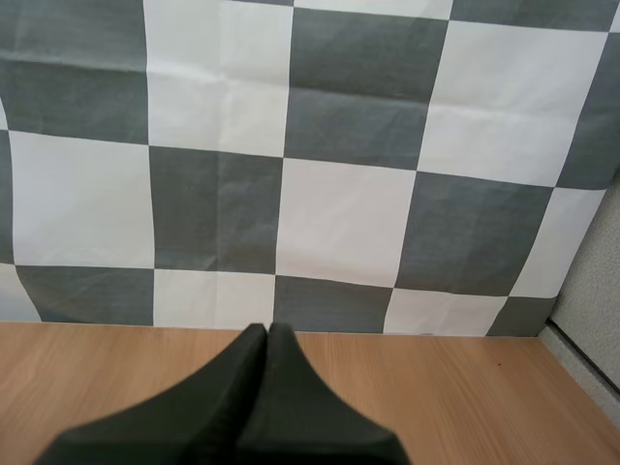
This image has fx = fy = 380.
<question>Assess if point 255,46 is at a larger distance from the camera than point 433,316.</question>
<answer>No</answer>
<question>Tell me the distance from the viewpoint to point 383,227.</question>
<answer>~0.464 metres</answer>
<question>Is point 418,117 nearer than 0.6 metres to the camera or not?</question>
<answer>Yes</answer>
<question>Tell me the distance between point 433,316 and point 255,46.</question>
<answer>~0.406 metres</answer>
